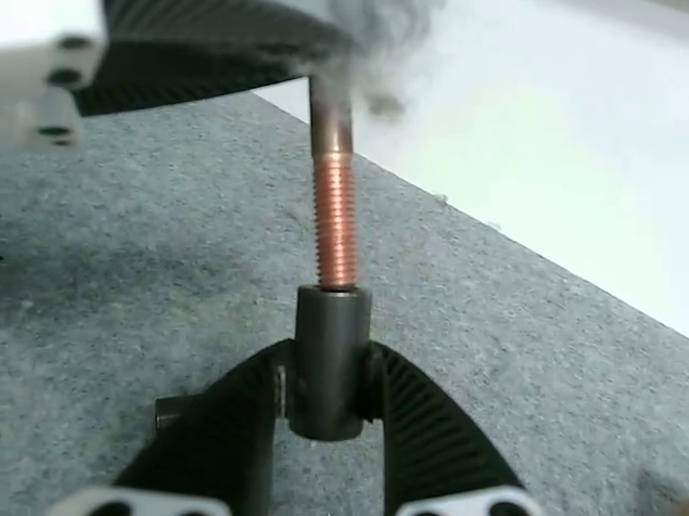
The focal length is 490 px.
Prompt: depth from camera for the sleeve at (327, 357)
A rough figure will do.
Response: 5 inches.

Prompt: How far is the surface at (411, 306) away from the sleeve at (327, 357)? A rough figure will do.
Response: 9 inches.

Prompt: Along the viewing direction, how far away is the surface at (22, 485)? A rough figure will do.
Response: 7 inches.

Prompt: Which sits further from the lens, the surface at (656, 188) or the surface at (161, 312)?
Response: The surface at (656, 188).

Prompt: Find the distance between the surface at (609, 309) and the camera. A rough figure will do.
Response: 16 inches.

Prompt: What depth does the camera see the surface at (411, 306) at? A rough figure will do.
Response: 14 inches.

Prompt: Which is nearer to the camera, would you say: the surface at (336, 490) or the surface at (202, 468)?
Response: The surface at (202, 468).

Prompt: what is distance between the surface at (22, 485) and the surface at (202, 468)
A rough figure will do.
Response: 6 inches.

